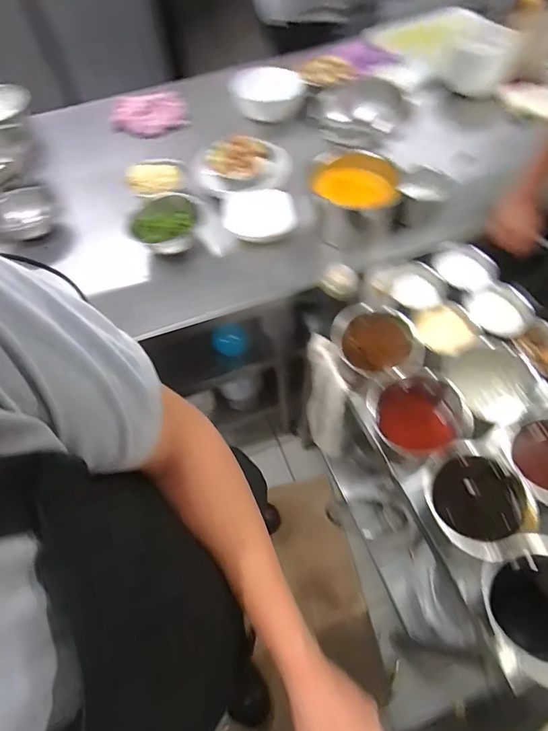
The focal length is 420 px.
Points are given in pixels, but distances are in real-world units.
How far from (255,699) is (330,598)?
33.9 centimetres

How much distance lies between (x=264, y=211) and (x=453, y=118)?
62.4 cm

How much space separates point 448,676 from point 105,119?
1882 mm

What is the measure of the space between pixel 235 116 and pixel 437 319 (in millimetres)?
854

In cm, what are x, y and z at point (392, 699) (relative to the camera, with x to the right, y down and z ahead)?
(33.8, 95.4, 119.8)

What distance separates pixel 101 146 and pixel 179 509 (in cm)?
127.1

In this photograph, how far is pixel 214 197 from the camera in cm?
100.9

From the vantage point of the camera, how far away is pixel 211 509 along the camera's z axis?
14.93 inches

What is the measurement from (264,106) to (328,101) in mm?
212

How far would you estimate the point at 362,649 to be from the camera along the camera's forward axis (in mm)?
1274

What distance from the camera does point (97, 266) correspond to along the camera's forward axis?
95.1cm

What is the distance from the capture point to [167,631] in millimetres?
354

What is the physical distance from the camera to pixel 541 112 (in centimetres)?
114.5

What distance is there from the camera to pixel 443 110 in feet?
3.831

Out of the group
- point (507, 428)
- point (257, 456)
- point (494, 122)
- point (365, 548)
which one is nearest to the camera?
point (507, 428)

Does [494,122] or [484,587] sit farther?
[494,122]

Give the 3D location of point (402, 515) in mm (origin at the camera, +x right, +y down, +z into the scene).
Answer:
(312, 365, 1020)

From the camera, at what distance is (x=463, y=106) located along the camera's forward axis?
48.46 inches

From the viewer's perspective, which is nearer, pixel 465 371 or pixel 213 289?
pixel 465 371

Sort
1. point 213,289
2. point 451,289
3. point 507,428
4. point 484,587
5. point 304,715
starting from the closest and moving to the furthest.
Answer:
point 304,715
point 484,587
point 507,428
point 451,289
point 213,289

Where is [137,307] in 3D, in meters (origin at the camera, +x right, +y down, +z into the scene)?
(-0.321, -0.136, 0.982)

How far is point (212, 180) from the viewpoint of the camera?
3.333 ft

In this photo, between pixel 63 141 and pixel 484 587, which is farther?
pixel 63 141
